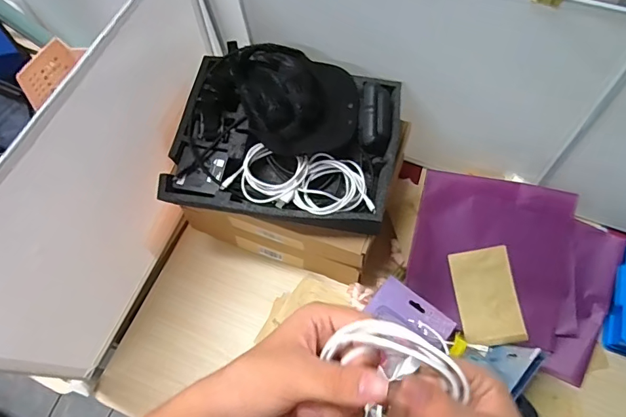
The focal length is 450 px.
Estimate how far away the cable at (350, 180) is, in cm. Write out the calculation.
Edge pixels: (292, 201), (372, 201)
Physical span ~ 12.1 cm
Span in pixels = 372 - 292 = 80 px
Depth = focal length * physical span / span in pixels = 450 * 12.1 / 80 = 68.1 cm
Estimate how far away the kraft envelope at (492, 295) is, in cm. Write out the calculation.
Edge pixels: (478, 249), (499, 345)
Physical span ~ 16.8 cm
Span in pixels = sqrt((499 - 478)**2 + (345 - 249)**2) = 98 px
Depth = focal length * physical span / span in pixels = 450 * 16.8 / 98 = 77.1 cm
